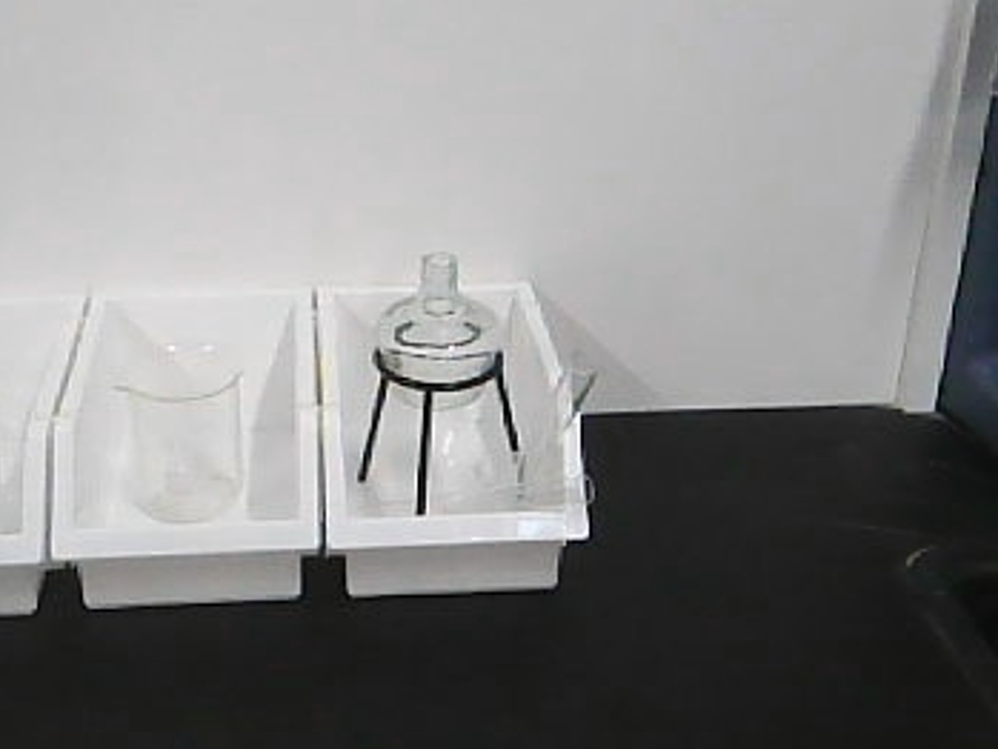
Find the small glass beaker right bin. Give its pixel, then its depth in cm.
(550, 435), 83.9 cm
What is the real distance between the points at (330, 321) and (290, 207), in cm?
8.4
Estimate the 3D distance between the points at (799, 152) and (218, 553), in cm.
49.1
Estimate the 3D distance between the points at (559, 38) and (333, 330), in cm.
25.2
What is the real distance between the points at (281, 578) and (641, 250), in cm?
35.9
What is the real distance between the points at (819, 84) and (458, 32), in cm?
25.4
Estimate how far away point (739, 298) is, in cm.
102.8
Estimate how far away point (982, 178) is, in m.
0.99
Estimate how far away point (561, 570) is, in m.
0.85
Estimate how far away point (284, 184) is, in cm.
97.3
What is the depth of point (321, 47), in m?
0.94
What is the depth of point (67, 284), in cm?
98.5
